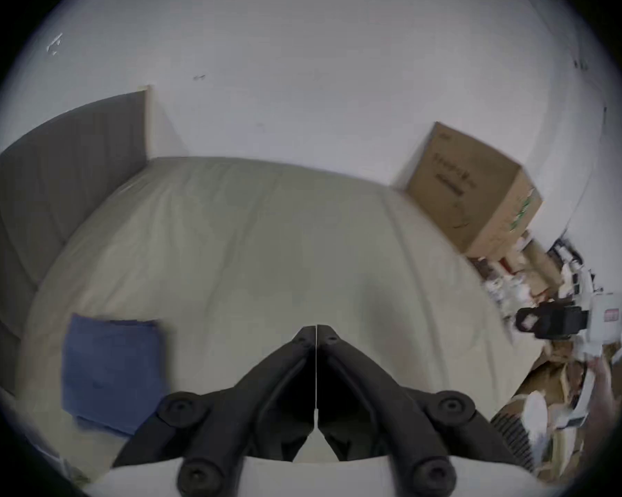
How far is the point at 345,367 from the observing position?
7.0 centimetres

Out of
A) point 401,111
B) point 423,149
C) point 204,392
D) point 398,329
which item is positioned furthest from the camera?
point 423,149

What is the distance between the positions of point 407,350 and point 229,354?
1.106 ft

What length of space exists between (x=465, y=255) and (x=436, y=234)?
17.8cm

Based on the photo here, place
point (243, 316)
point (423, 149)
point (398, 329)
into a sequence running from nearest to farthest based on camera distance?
point (243, 316) → point (398, 329) → point (423, 149)

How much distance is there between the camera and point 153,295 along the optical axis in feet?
0.96

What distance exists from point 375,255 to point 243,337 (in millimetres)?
409

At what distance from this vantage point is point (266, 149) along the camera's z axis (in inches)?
34.37

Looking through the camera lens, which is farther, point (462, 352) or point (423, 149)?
point (423, 149)

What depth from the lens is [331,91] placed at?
71.6cm

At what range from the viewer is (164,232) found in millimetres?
408

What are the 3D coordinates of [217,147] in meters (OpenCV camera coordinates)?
(-0.459, -0.494, 0.810)

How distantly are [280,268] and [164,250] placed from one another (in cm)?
27.7

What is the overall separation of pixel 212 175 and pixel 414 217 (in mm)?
911

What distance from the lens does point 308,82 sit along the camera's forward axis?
26.53 inches

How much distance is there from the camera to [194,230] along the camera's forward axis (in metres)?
0.44

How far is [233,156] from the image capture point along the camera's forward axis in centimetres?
86.1

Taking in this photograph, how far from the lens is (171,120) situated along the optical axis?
0.65 meters

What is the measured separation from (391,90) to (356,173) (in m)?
0.51

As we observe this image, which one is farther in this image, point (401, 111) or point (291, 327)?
point (401, 111)

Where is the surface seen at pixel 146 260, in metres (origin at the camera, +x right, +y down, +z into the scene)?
(-0.365, 0.028, 0.336)

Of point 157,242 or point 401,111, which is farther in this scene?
point 401,111

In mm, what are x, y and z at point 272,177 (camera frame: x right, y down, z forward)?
(-159, -292, 765)
